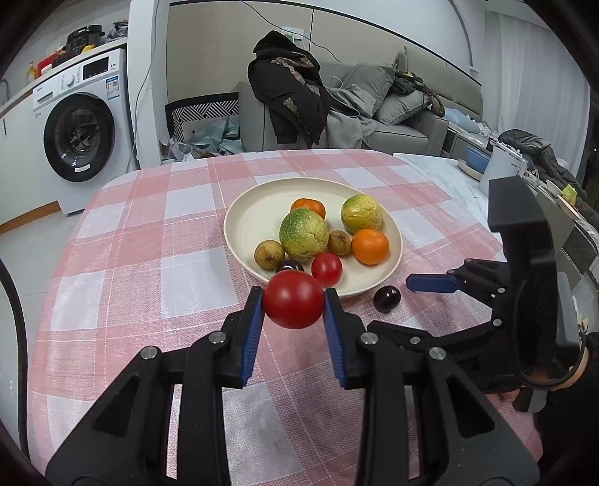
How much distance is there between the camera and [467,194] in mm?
641

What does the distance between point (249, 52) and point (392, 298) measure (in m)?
1.710

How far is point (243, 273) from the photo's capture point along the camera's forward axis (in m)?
0.218

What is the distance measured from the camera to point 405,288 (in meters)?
0.215

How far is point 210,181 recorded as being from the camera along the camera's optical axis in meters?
0.348

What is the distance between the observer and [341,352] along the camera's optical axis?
7.4 cm

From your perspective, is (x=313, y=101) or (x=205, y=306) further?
(x=313, y=101)

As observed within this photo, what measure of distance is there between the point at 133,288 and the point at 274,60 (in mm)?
1036

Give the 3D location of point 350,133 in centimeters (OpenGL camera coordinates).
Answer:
(28.6, 49.9, -104.2)

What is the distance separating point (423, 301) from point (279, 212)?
0.647 feet

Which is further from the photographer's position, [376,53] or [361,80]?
[376,53]

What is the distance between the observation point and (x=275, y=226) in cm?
26.6

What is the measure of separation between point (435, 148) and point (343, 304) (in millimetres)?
1688

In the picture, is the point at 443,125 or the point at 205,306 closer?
the point at 205,306

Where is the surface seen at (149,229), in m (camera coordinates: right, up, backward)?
(-0.182, 0.006, -0.250)

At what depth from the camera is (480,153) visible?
745mm

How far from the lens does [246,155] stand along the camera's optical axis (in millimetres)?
434
